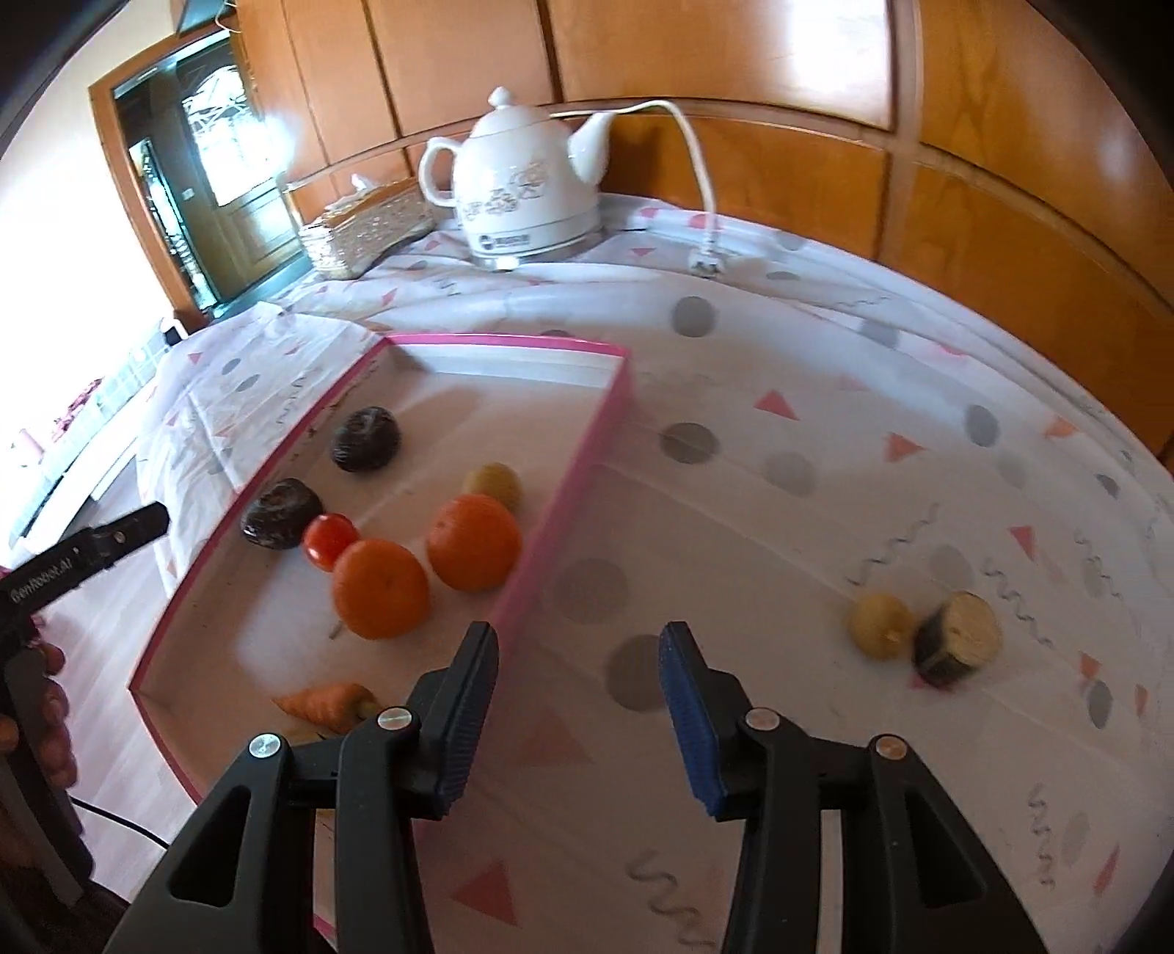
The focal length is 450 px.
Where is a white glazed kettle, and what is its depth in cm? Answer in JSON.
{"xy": [527, 177], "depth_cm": 32.2}
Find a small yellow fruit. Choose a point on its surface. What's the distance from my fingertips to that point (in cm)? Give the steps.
Where the fingertips would meet: pixel (581, 636), depth: about 12.9 cm
Small yellow fruit: pixel (495, 481), depth: about 19.2 cm
Forward = object depth - fingertip depth = 19.2 - 12.9 = 6.3 cm
Right of the fingertips: about -3.6 cm
Down from the fingertips: about -4.9 cm
Straight-line distance = sqrt(forward^2 + right^2 + down^2) = sqrt(6.3^2 + (-3.6)^2 + (-4.9)^2) = 8.8 cm
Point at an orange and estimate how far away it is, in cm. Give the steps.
Location: (475, 538)
Edge pixels: (452, 587), (496, 499)
Size in pixels = sqrt((496 - 452)^2 + (587 - 499)^2) = 98 px
True size: about 3.7 cm
Depth = focal length * true size / size in pixels = 450 * 3.7 / 98 = 17.0 cm
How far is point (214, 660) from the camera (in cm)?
17.5
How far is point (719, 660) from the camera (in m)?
0.158
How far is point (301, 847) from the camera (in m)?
0.050
